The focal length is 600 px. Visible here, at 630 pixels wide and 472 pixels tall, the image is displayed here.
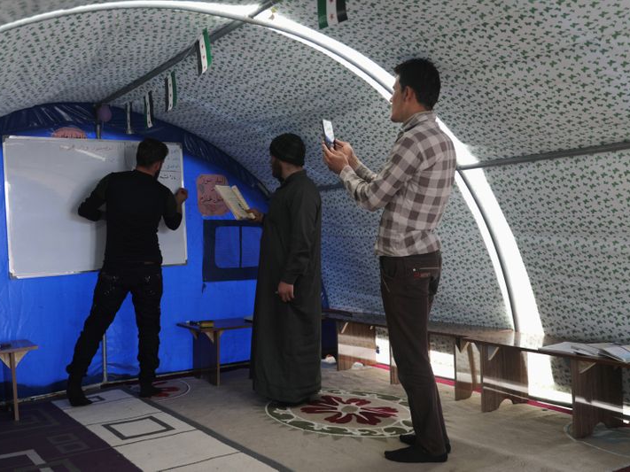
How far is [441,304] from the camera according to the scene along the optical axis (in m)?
4.50

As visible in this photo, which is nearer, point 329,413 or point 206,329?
point 329,413

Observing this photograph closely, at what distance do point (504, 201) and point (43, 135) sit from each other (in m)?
3.17

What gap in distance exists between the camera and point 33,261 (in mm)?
4140

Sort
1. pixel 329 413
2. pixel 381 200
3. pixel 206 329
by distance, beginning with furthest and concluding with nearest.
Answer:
pixel 206 329, pixel 329 413, pixel 381 200

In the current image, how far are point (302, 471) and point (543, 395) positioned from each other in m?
1.93

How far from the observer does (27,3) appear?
2.14 m

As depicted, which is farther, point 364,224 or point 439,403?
point 364,224

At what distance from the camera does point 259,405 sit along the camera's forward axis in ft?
12.6

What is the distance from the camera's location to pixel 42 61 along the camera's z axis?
3.19 m

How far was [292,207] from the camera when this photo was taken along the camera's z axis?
11.8ft

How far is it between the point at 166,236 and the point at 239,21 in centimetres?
214

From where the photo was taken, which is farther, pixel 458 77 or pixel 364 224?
pixel 364 224

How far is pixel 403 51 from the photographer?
10.1ft

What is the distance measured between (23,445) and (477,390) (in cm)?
288

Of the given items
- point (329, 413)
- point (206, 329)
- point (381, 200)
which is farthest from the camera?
point (206, 329)

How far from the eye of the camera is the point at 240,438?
10.5 feet

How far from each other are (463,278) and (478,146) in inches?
43.4

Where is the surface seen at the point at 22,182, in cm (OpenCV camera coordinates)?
(-204, -37, 410)

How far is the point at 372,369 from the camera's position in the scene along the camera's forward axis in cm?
495

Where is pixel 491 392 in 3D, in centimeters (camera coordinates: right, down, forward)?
(111, 99, 379)

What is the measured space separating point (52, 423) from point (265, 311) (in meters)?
1.42

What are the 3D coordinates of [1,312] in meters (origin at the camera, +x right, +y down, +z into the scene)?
(-2.14, 0.52, 4.01)
